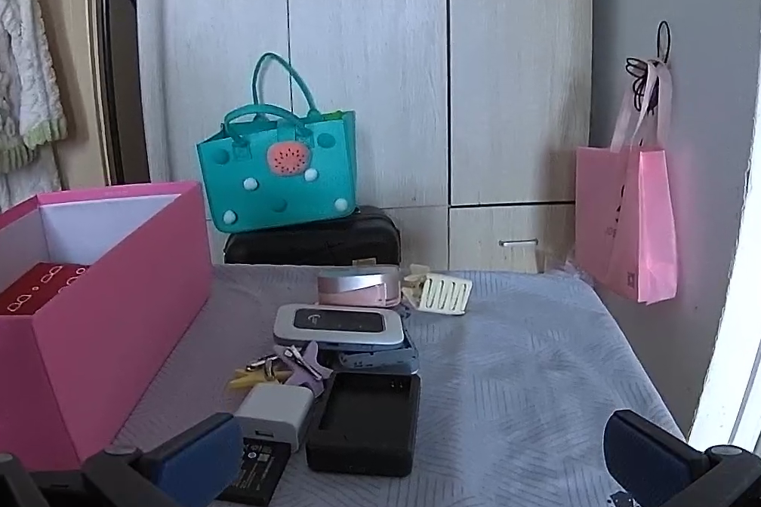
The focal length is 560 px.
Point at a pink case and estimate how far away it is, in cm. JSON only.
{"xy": [357, 290], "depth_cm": 46.3}
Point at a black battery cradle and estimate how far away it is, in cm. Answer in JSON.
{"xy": [366, 425], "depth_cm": 33.3}
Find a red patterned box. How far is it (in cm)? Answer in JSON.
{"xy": [32, 290], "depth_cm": 44.9}
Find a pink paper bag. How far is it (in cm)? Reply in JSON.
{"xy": [644, 222], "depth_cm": 89.8}
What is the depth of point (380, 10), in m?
1.138
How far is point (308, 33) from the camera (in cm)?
113.7
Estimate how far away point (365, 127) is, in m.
1.242
